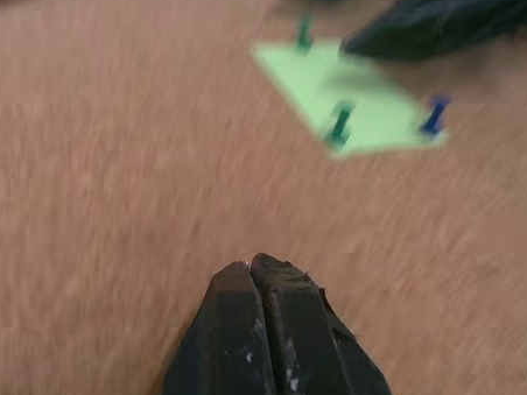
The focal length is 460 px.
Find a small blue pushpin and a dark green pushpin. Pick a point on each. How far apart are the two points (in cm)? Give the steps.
Small blue pushpin: at (431, 128), depth: about 16.7 cm
Dark green pushpin: at (338, 135), depth: about 15.7 cm
Gap across the image: about 3.7 cm
Depth gap = 16.7 - 15.7 = 1.0 cm
Straight-line distance = sqrt(gap across the image^2 + depth gap^2) = sqrt(3.7^2 + 1.0^2) = 3.8 cm
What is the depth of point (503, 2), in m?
0.161
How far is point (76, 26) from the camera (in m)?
0.194
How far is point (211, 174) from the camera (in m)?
0.139
